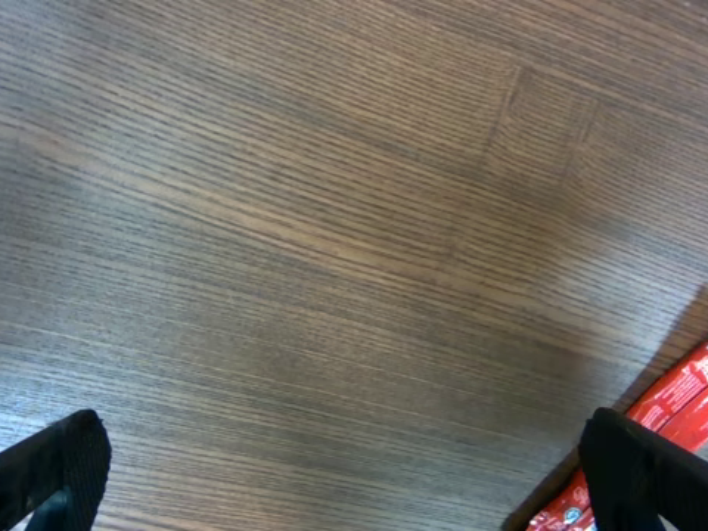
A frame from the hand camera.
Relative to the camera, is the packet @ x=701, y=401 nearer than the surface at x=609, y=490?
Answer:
No.
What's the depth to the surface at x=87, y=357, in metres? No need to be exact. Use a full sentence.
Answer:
Looking through the camera, the surface at x=87, y=357 is about 0.18 m away.
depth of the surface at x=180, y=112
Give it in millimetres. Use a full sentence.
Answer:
The camera is separated from the surface at x=180, y=112 by 174 mm.
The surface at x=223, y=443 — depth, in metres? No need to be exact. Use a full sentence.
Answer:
Measured from the camera, the surface at x=223, y=443 is 0.19 m away.
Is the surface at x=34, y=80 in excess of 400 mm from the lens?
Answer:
No.
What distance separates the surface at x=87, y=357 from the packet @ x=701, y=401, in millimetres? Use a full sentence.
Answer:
From the surface at x=87, y=357 to the packet @ x=701, y=401 it is 264 mm.
